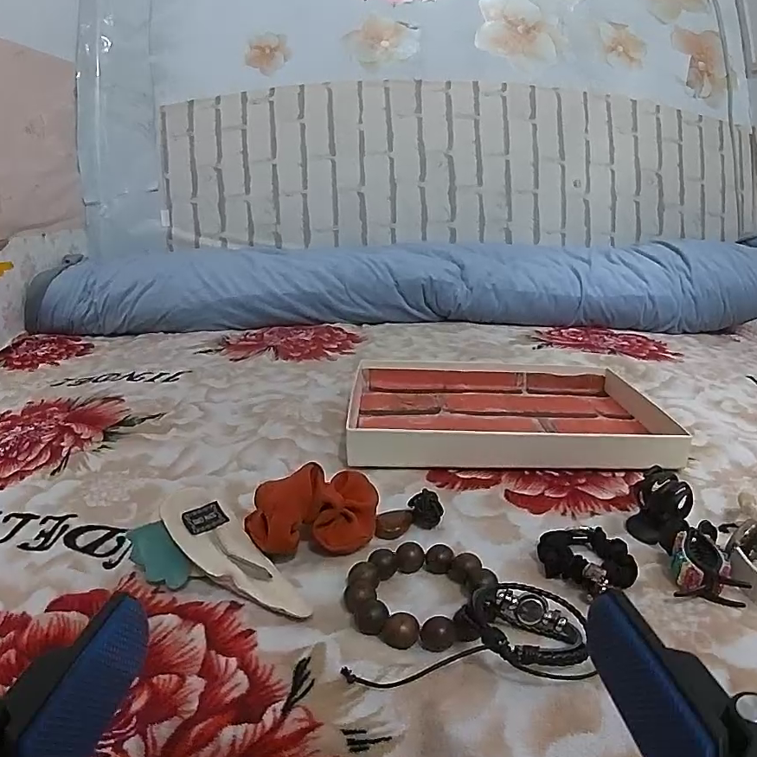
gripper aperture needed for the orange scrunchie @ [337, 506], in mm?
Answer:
approx. 51 mm
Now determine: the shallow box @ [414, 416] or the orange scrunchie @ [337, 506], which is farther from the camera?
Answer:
the shallow box
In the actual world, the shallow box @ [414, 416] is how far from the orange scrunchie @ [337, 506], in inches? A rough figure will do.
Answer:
approx. 10 in
